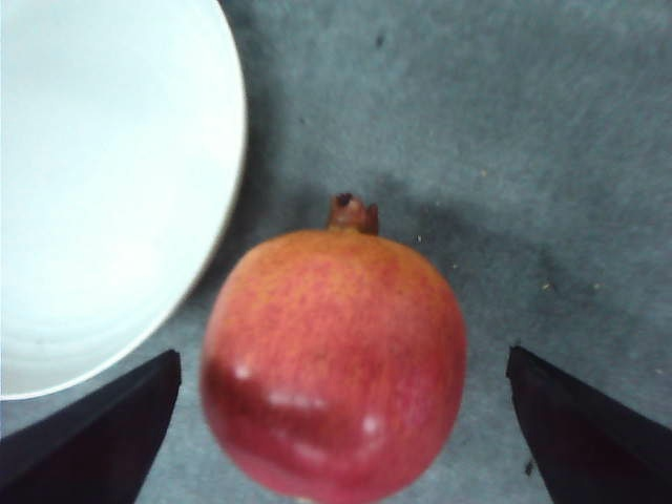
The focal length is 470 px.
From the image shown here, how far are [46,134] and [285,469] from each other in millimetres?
188

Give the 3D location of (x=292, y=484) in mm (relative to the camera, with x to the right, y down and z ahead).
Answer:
(-12, 54, 111)

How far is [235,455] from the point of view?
0.376 feet

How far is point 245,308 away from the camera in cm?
11.7

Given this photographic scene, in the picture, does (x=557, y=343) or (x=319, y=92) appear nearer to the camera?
(x=557, y=343)

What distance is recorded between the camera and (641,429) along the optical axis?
0.083m

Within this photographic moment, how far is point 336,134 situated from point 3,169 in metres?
0.155

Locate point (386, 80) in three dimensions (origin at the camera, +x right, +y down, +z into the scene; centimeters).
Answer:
(1.6, -6.5, 18.3)

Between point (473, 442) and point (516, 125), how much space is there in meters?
0.113

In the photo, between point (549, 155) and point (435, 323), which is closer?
point (435, 323)

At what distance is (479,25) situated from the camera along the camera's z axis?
0.580 feet

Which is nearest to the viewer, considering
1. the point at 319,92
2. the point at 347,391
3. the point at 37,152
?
the point at 347,391

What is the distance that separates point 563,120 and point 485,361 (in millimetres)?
89

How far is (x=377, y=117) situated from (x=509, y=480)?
0.138 m

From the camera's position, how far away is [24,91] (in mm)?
217

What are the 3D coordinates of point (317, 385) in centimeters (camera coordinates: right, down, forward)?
(-0.6, 3.0, 10.6)

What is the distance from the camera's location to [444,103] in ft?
0.581

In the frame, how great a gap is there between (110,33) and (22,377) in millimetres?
149

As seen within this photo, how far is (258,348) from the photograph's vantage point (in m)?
0.111

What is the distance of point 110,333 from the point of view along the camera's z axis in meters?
0.190

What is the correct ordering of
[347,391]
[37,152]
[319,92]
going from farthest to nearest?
[37,152] → [319,92] → [347,391]

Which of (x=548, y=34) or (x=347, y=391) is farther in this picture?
(x=548, y=34)

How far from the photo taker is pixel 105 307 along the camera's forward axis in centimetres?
19.8
